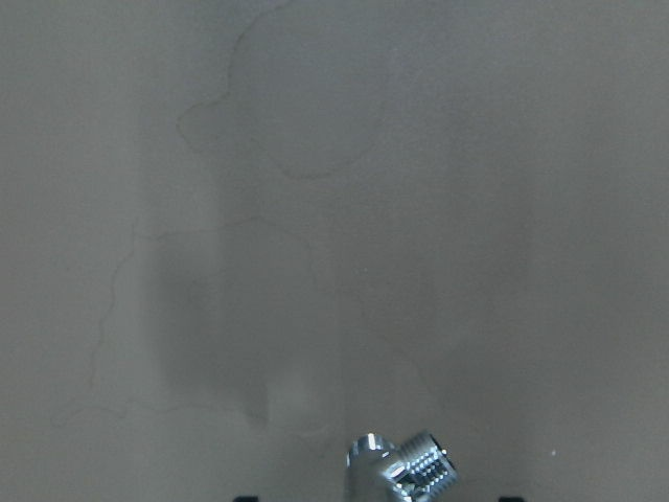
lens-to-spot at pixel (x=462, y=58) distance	0.185 m.
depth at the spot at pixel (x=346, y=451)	0.196 m.
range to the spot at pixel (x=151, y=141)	0.187 m.
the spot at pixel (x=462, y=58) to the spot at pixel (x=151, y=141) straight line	0.124 m.
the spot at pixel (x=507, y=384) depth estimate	0.194 m.
